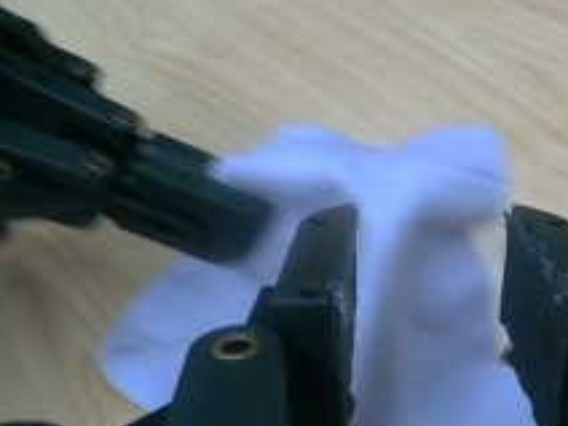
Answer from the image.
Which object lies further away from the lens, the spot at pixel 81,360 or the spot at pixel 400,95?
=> spot at pixel 400,95
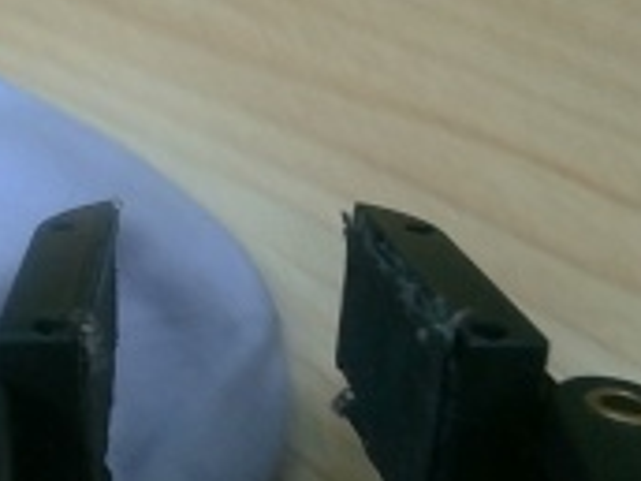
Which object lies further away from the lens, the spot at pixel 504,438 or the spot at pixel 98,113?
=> spot at pixel 98,113
